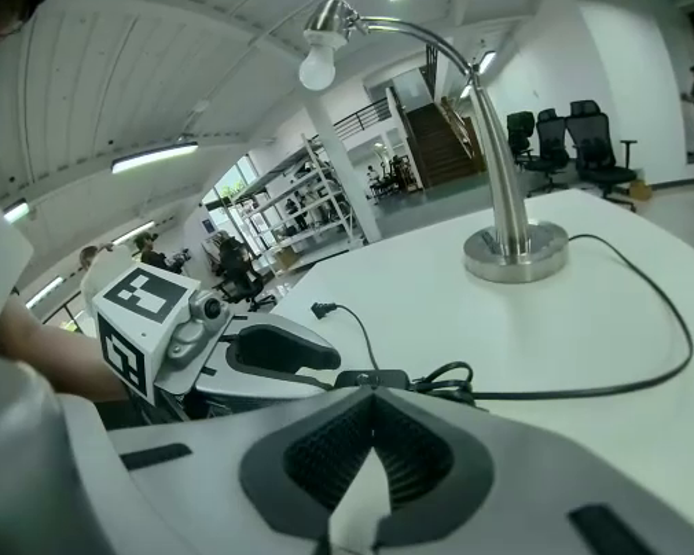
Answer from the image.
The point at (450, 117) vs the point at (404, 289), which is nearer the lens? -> I'd say the point at (404, 289).
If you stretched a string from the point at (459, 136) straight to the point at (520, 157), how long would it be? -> My estimate is 2.34 m.
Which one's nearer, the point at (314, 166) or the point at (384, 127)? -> The point at (314, 166) is the nearer one.
